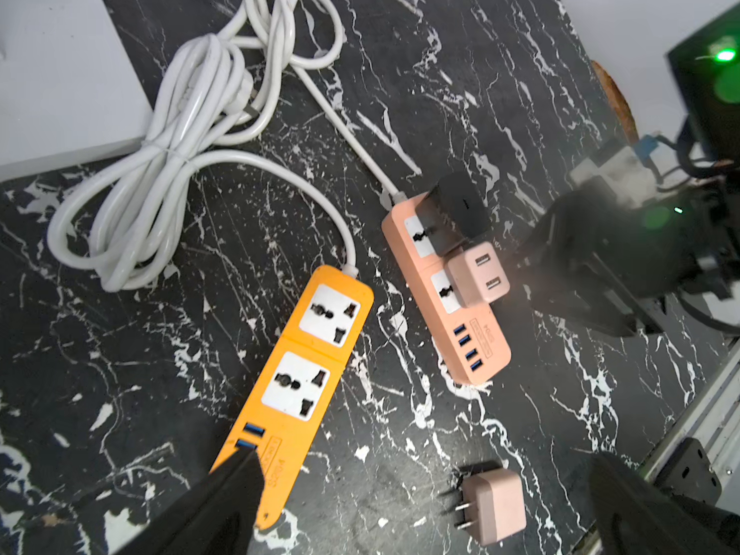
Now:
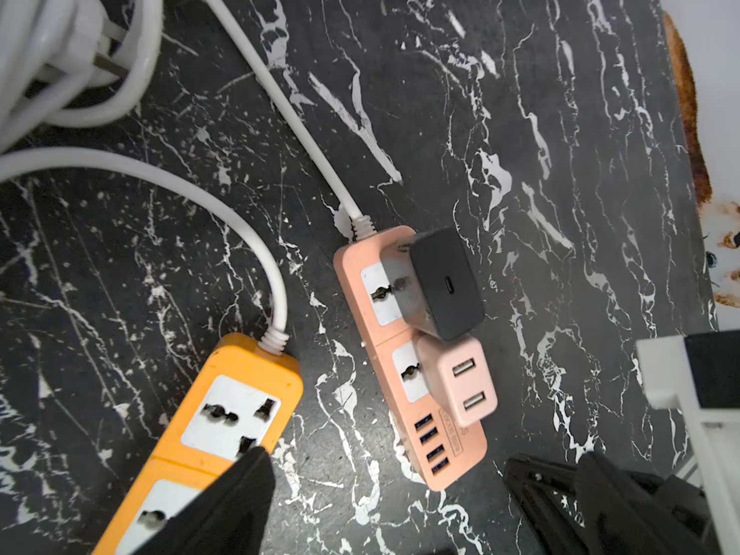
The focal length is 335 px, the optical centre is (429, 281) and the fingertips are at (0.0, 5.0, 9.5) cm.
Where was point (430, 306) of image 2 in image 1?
[454, 218]
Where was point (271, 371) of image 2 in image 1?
[352, 283]
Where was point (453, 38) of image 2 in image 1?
[444, 85]
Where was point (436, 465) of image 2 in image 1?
[473, 363]
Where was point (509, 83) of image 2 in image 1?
[486, 110]
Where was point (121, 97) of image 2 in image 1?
[257, 124]
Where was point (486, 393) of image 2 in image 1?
[501, 278]
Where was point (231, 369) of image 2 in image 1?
[327, 280]
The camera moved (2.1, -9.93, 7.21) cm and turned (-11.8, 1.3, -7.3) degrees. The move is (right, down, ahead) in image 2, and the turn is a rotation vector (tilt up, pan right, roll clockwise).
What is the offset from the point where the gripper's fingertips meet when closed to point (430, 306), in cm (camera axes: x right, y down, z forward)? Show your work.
In image 1: (454, 218)
Lens distortion: small
Corrected for the turn = (454, 218) rotated by (11.8, -1.3, 7.3) degrees = (461, 146)
Parallax in y = 146 - 306 = -160 px
Pixels from centre = 146 - 281 = -135 px
Depth = (focal length * move down - pixels from centre * move ahead) / parallax = (335 * (-9.93) - (-135) * 7.21) / (-160) = (-3326.55 - (-973.35)) / (-160) = -2353.2 / (-160) = 14.7 cm
Right of the camera = (x - centre x) * depth / focal length = (430 - 429) * 14.7 / 335 = 0.0 cm
Down from the camera = (y - centre y) * depth / focal length = (306 - 281) * 14.7 / 335 = 1.1 cm
Offset = (right, down, depth) - fingertips = (0.0, 1.1, 14.7) - (0.0, 5.0, 9.5) = (0.0, -3.9, 5.2) cm
Would the fingertips close on that exact spot? no
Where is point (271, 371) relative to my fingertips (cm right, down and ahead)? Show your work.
In image 1: (352, 283)
Lens distortion: small
Corrected for the turn = (352, 283) rotated by (11.8, -1.3, 7.3) degrees = (347, 202)
Parallax in y = 202 - 371 = -169 px
Pixels from centre = 202 - 281 = -79 px
Depth = (focal length * move down - pixels from centre * move ahead) / parallax = (335 * (-9.93) - (-79) * 7.21) / (-169) = (-3326.55 - (-569.59)) / (-169) = -2756.96 / (-169) = 16.3 cm
Right of the camera: about -7.7 cm
Down from the camera: about 4.1 cm
Offset = (right, down, depth) - fingertips = (-7.7, 4.1, 16.3) - (0.0, 5.0, 9.5) = (-7.7, -0.9, 6.8) cm
Would the fingertips close on that exact spot? no
